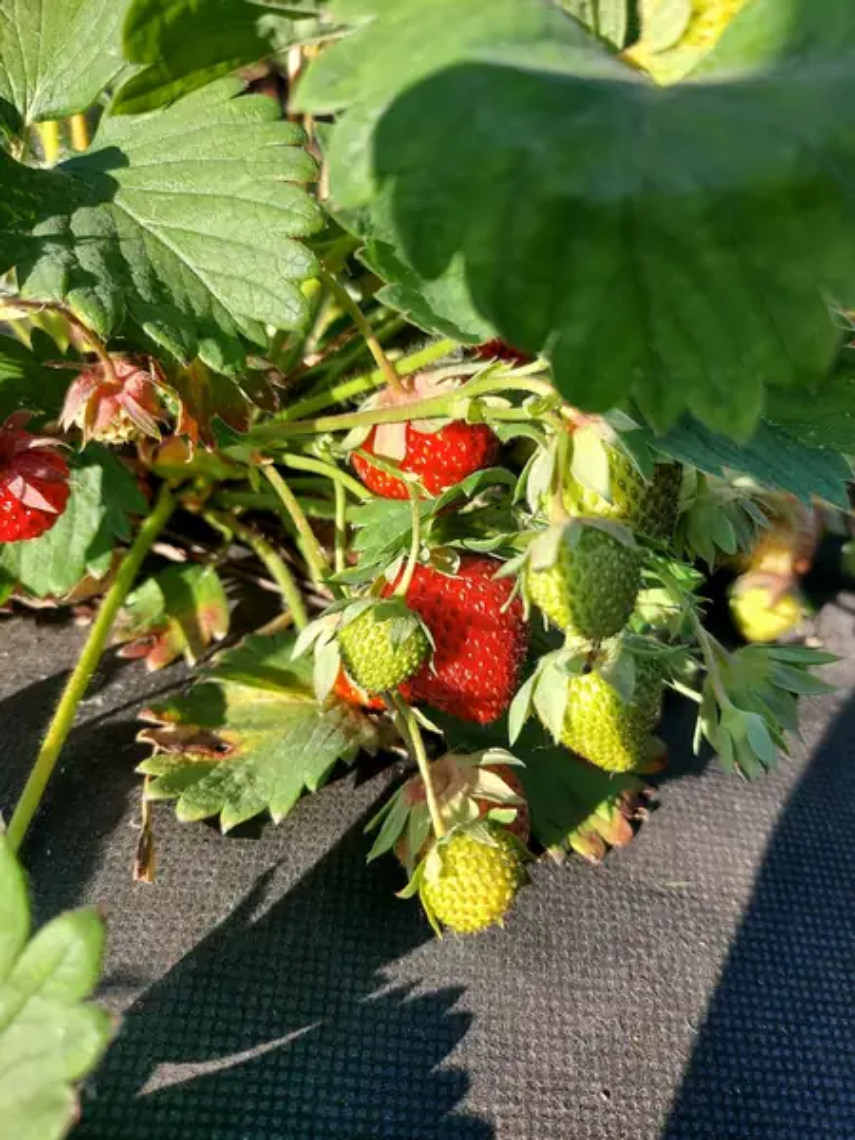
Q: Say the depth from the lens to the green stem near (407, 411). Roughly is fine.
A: Approx. 32 cm.
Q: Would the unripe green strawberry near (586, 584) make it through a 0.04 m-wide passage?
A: Yep.
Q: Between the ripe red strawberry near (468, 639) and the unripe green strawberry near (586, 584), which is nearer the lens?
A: The unripe green strawberry.
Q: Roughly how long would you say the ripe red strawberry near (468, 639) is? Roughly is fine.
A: Approx. 4 cm.
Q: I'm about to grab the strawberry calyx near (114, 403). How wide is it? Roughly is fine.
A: Approx. 2 cm.
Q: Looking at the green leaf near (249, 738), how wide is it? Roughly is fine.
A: Approx. 4 cm.
